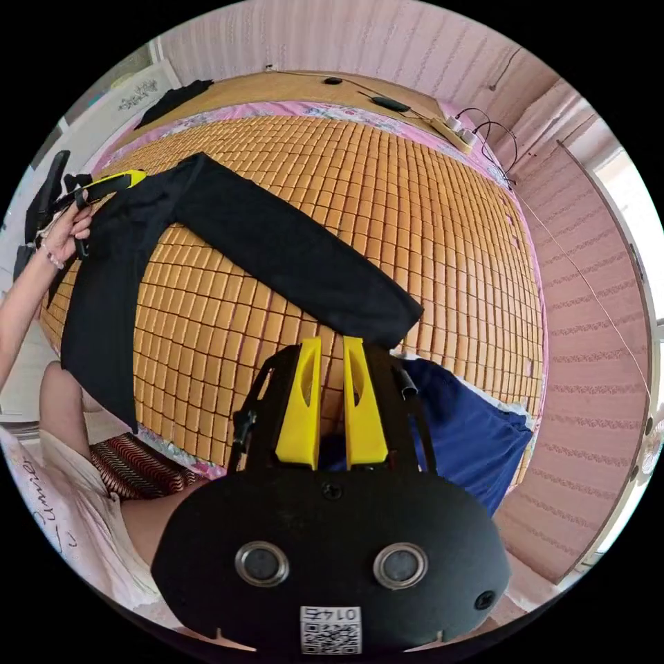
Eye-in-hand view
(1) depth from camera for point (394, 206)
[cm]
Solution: 28.6 cm
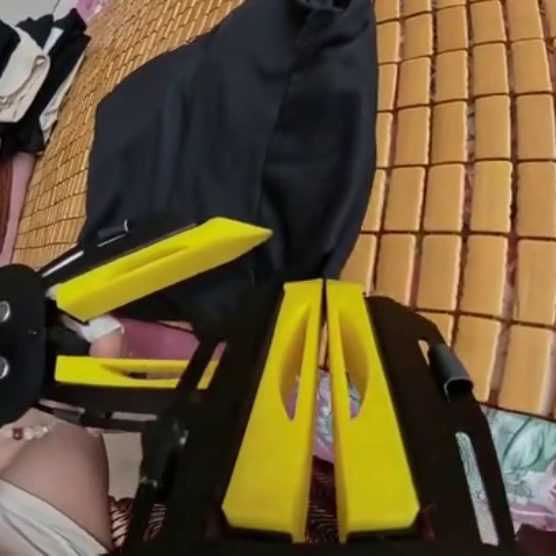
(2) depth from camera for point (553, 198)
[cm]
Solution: 14.4 cm
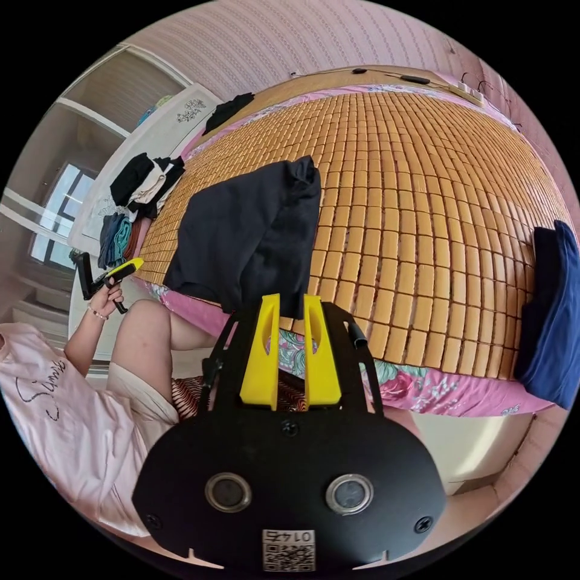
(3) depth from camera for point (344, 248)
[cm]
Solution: 21.3 cm
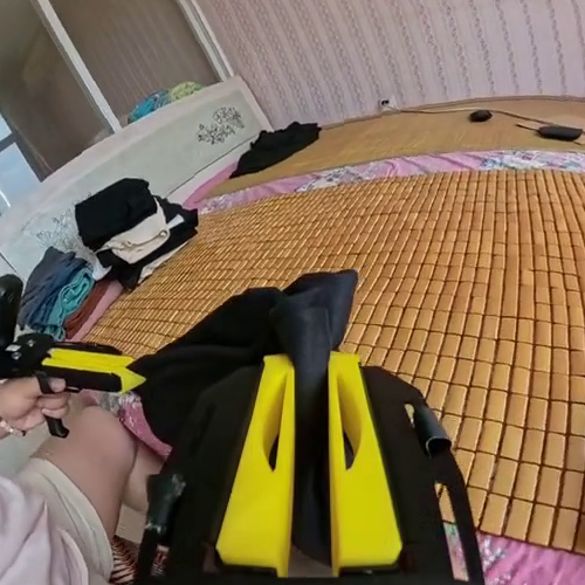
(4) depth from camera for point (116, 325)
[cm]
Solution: 91.1 cm
